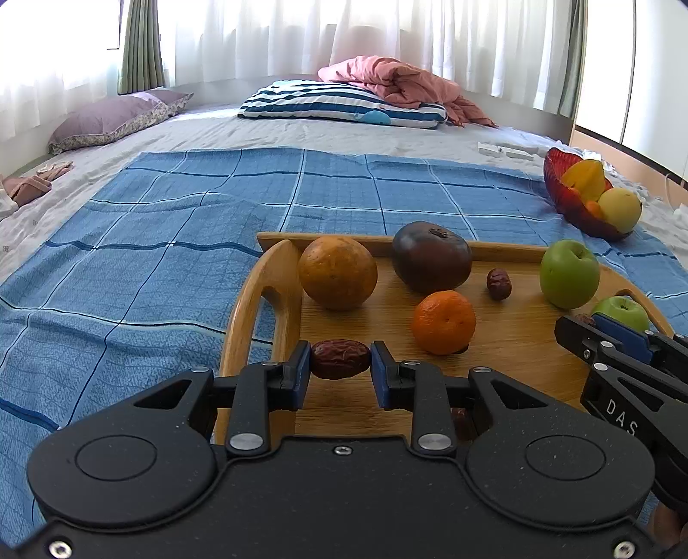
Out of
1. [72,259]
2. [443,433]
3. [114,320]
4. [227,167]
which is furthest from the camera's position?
[227,167]

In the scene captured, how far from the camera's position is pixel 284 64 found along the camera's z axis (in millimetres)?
1295

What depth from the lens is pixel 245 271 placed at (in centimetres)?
26.2

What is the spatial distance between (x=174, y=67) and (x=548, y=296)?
175.8 centimetres

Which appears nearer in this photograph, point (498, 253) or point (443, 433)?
point (443, 433)

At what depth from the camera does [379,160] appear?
1.723ft

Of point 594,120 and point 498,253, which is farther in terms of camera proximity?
point 594,120

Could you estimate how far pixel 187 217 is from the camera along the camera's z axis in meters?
0.325

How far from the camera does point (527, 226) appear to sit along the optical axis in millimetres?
393

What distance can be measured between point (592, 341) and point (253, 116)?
1.091 m

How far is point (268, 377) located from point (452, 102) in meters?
1.486

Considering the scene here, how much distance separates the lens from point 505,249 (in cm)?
29.1

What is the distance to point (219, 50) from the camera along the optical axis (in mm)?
1217

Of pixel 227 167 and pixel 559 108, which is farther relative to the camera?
pixel 559 108

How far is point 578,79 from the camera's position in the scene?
1164 mm

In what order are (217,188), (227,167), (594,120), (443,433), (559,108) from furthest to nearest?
(559,108) > (594,120) > (227,167) > (217,188) > (443,433)

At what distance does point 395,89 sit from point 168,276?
985 millimetres

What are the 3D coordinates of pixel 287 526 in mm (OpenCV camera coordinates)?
(-9, 40, 38)

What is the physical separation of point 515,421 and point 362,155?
53.6cm

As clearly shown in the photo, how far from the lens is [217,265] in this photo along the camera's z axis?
264 mm

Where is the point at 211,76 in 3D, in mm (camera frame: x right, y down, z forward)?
(-655, -965, 1285)

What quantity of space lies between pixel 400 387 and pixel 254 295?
0.119 meters

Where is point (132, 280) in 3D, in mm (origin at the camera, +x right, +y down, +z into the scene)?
(-188, 8, 242)
